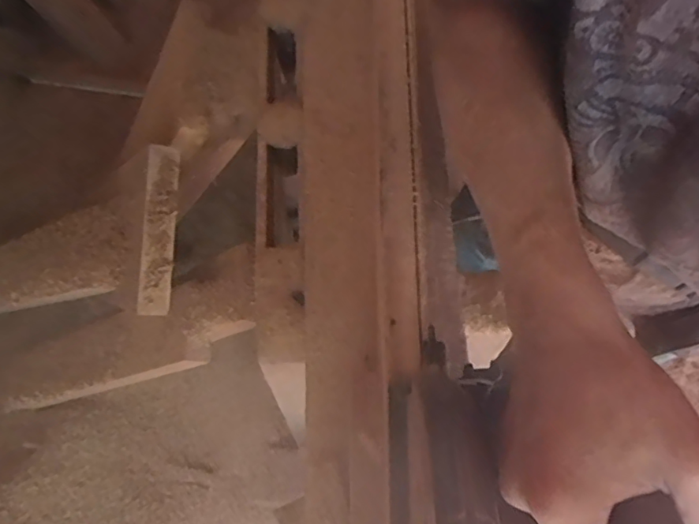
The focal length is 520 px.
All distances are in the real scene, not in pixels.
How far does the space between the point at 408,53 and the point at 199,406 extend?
808 mm

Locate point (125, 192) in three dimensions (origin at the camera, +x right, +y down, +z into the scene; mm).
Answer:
(-283, -87, 657)

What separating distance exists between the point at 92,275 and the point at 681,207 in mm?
627

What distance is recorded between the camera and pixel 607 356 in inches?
9.49

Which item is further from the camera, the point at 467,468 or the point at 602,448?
the point at 467,468

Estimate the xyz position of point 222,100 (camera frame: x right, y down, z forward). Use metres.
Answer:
(-0.159, -0.201, 0.650)

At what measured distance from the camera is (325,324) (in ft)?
1.701

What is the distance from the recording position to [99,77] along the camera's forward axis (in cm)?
136.7

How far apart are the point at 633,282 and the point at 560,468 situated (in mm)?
235

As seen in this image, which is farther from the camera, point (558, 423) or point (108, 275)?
point (108, 275)

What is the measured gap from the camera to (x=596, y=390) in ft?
0.774

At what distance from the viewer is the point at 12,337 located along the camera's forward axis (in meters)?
1.067

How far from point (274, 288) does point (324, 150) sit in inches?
6.37

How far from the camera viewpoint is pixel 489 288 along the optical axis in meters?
0.546

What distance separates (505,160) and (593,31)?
7.6cm

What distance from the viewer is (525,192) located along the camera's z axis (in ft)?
0.921

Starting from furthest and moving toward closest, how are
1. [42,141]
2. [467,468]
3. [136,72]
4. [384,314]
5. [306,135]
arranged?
[136,72], [42,141], [306,135], [384,314], [467,468]

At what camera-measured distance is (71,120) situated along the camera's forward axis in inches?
50.50

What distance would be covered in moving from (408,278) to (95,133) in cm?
114.7

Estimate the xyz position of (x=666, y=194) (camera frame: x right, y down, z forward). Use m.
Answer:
(0.171, -0.036, 0.281)

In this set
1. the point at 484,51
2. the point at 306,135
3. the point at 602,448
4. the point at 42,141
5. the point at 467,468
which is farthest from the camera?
the point at 42,141

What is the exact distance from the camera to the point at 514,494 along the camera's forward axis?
254 mm

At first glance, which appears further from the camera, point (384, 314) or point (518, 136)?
point (384, 314)
